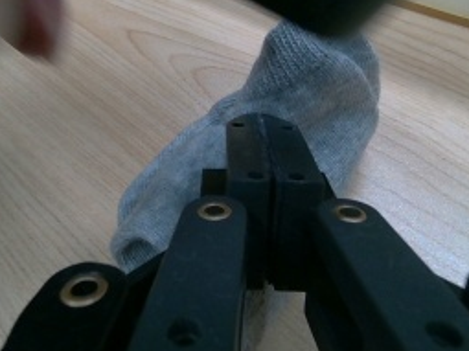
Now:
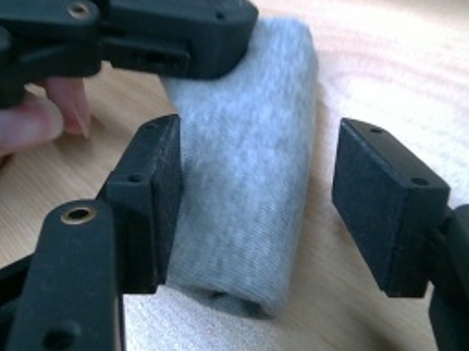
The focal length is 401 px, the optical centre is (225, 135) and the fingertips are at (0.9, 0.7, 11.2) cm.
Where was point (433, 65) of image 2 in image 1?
[388, 129]
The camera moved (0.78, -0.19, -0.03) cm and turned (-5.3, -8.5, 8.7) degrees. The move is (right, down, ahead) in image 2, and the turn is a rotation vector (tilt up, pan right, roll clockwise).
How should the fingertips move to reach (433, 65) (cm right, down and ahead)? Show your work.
In image 1: (388, 129)
Lens distortion: small
With the camera's turn undone = (388, 129) rotated by (5.3, 8.5, -8.7) degrees = (458, 58)
Shift in x = 458 - 433 = 25 px
Pixels from centre = 458 - 225 = 233 px
Depth = (focal length * move right - pixels from centre * move ahead) / shift = (401 * 0.78 - 233 * (-0.03)) / 25 = (312.78 - (-6.99)) / 25 = 319.77 / 25 = 12.8 cm
Right of the camera = (x - centre x) * depth / focal length = (433 - 225) * 12.8 / 401 = 6.6 cm
Down from the camera = (y - centre y) * depth / focal length = (65 - 135) * 12.8 / 401 = -2.2 cm
From the fingertips = (right, down, depth) - fingertips = (6.6, -2.2, 12.8) - (0.9, 0.7, 11.2) = (5.7, -2.9, 1.6) cm
Is that point where the fingertips would close? no
